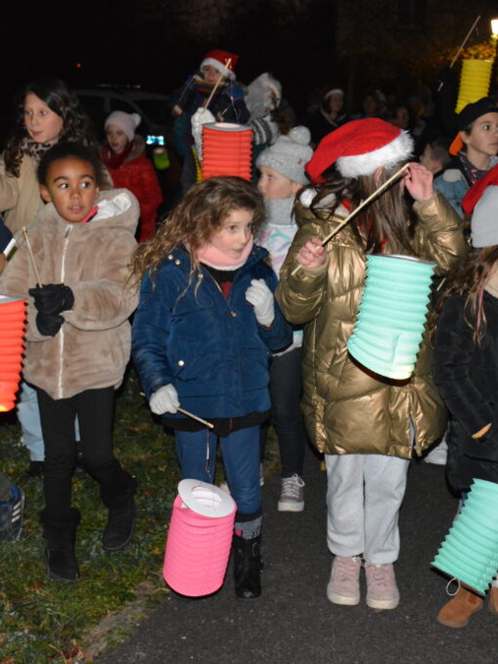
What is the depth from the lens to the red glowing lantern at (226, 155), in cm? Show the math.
Edges: (226, 122), (226, 176)
True size parallel to the image plane ~ 31.9 cm
Size in the image = 176 - 122 = 54 px
Focal length ~ 910 px
Depth = focal length * true size / size in the image = 910 * 31.9 / 54 = 537.6 cm
